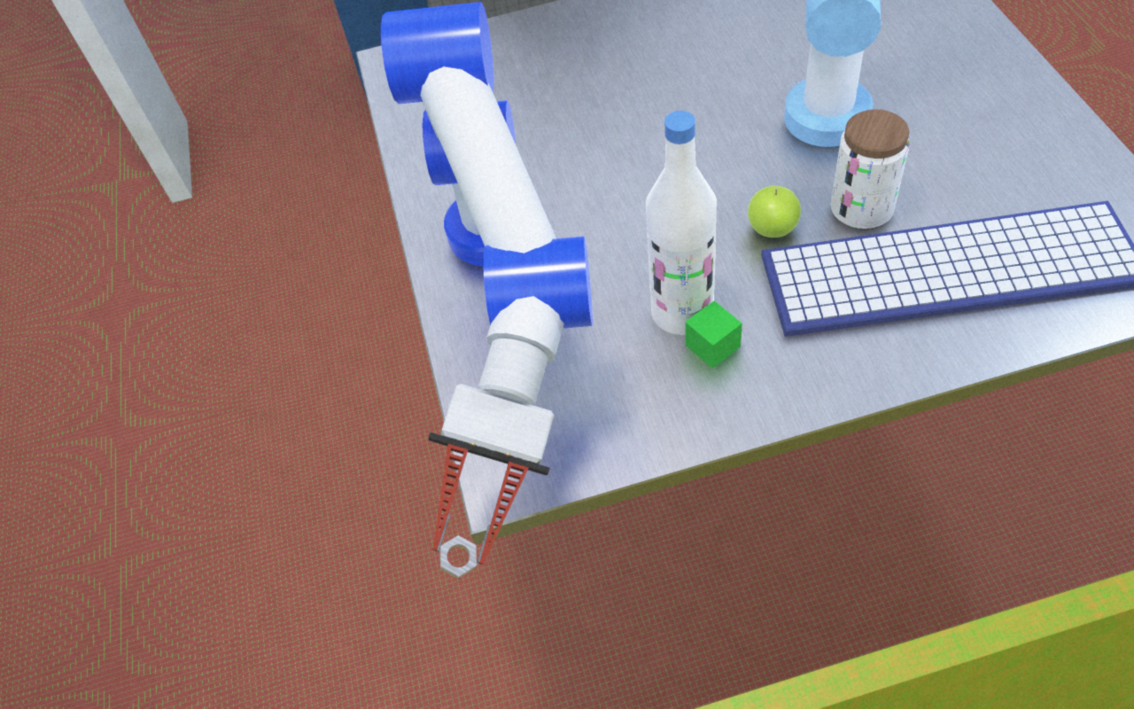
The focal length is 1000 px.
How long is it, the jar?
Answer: 0.147 m
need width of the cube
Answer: 0.064 m
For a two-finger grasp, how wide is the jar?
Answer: 0.077 m
